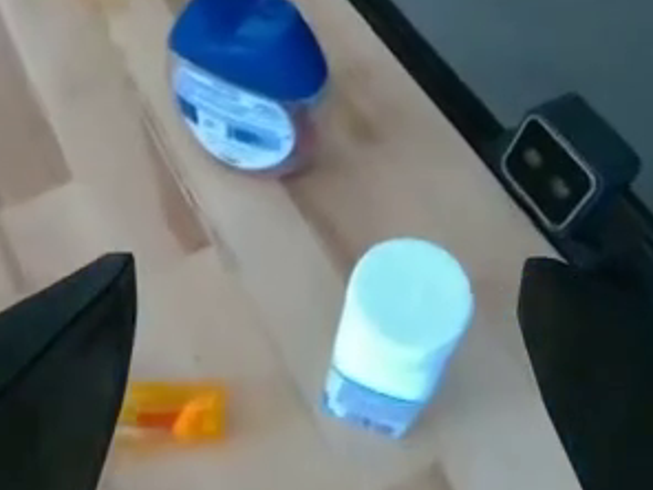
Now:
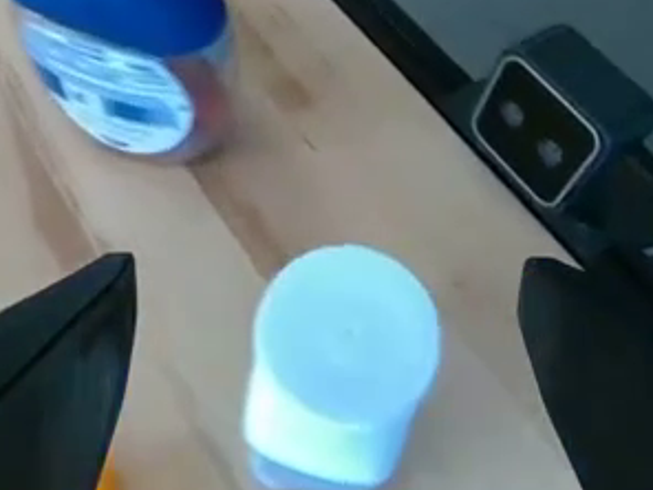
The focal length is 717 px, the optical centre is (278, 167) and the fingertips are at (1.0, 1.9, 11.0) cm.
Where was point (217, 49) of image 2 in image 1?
[317, 97]
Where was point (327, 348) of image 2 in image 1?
[395, 302]
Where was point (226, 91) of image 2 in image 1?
[315, 126]
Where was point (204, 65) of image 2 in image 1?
[303, 107]
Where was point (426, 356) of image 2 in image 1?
[463, 314]
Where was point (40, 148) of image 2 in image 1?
[168, 159]
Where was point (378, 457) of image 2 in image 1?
[425, 385]
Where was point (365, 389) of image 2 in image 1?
[422, 329]
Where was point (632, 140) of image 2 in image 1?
[621, 183]
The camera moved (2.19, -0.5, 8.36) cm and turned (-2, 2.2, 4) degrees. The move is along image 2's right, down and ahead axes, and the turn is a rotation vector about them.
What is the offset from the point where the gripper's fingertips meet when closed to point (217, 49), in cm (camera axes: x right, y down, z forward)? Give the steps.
In image 1: (317, 97)
Lens distortion: small
Without the rotation = (317, 97) rotated by (2, -2.2, -4) degrees = (284, 70)
Shift in x = 284 - 217 = 67 px
Pixels from centre = 284 - 278 = 6 px
Depth = (focal length * move right - pixels from centre * move ahead) / shift = (717 * 2.19 - 6 * 8.36) / 67 = (1570.23 - 50.16) / 67 = 1520.07 / 67 = 22.7 cm
Right of the camera = (x - centre x) * depth / focal length = (217 - 278) * 22.7 / 717 = -1.9 cm
Down from the camera = (y - centre y) * depth / focal length = (49 - 167) * 22.7 / 717 = -3.7 cm
From the fingertips = (right, down, depth) - fingertips = (-1.9, -3.7, 22.7) - (1.0, 1.9, 11.0) = (-2.9, -5.6, 11.7) cm
Would the fingertips close on that exact spot? no
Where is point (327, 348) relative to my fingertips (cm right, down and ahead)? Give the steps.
In image 1: (395, 302)
Lens distortion: small
Without the rotation = (395, 302) rotated by (2, -2.2, -4) degrees = (374, 268)
Shift in y = 268 - 348 = -80 px
Pixels from centre = 268 - 167 = 101 px
Depth = (focal length * move down - pixels from centre * move ahead) / shift = (717 * (-0.5) - 101 * 8.36) / (-80) = (-358.5 - 844.36) / (-80) = -1202.86 / (-80) = 15.0 cm
Right of the camera = (x - centre x) * depth / focal length = (327 - 278) * 15.0 / 717 = 1.0 cm
Down from the camera = (y - centre y) * depth / focal length = (348 - 167) * 15.0 / 717 = 3.8 cm
From the fingertips = (right, down, depth) - fingertips = (1.0, 3.8, 15.0) - (1.0, 1.9, 11.0) = (0.0, 1.9, 4.0) cm
Would the fingertips close on that exact spot? no
